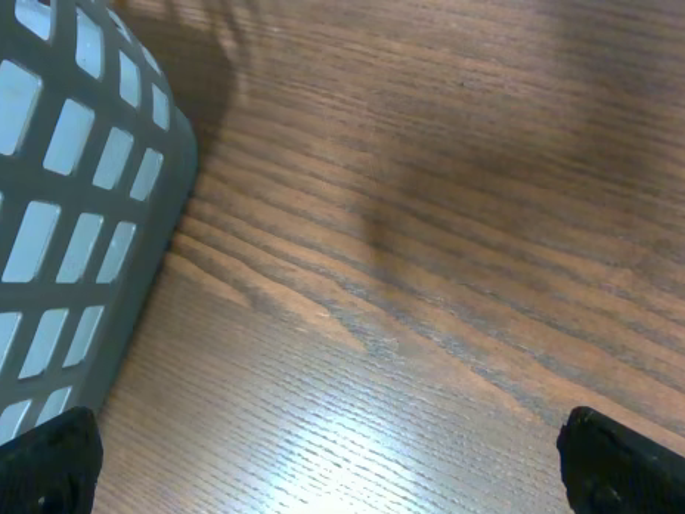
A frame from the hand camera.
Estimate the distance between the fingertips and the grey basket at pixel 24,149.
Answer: 104 millimetres
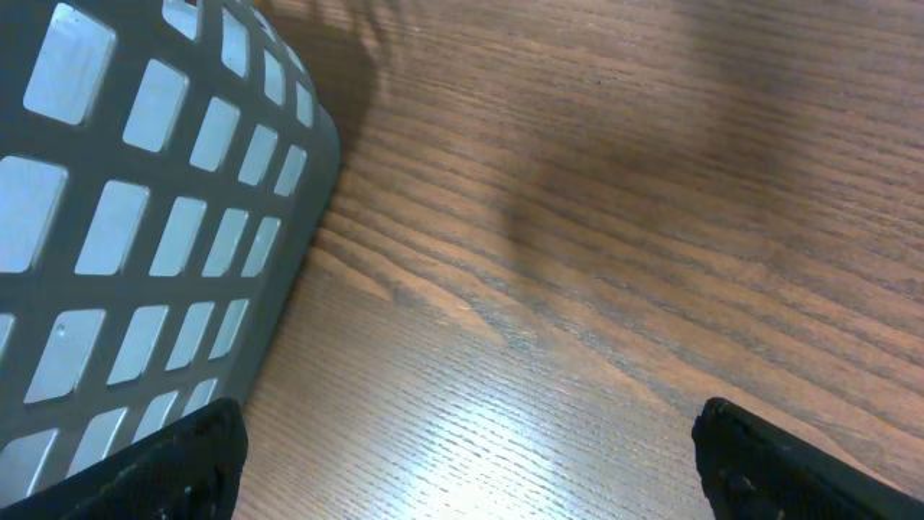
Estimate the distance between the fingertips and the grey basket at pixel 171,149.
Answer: 104 millimetres
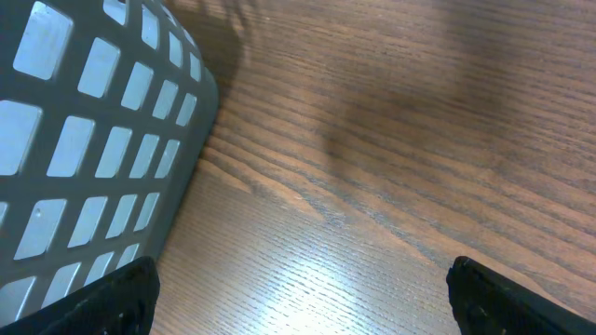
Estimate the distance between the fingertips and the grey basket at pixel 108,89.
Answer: 110 millimetres
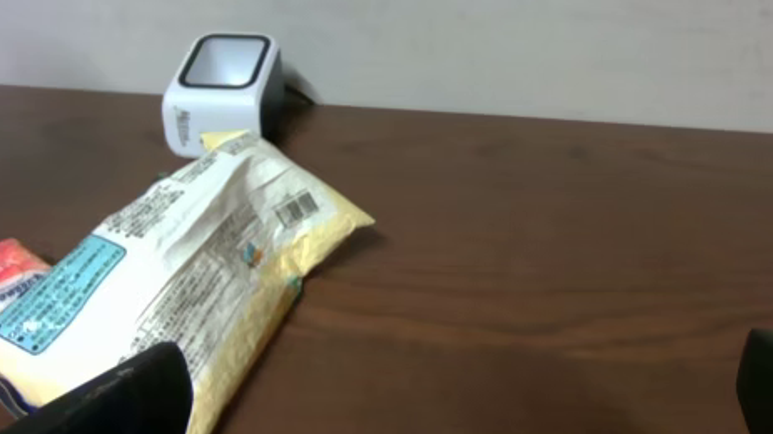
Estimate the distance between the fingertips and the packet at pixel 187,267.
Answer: 225 millimetres
